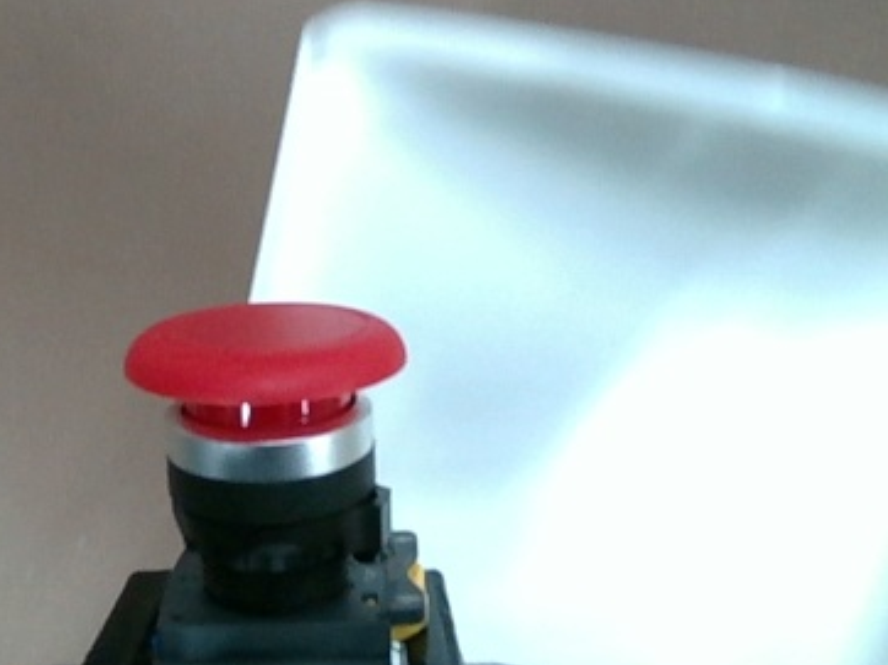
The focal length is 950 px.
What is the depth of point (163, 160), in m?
0.349
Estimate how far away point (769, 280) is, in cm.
29.8
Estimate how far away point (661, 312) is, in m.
0.305
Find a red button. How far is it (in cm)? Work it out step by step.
Location: (256, 369)
Edges: (126, 371), (393, 371)
Size in pixels = 393 − 126 = 267 px
Real size ≈ 3.7 cm
Depth = focal length × real size / size in pixels = 950 × 3.7 / 267 = 13.2 cm
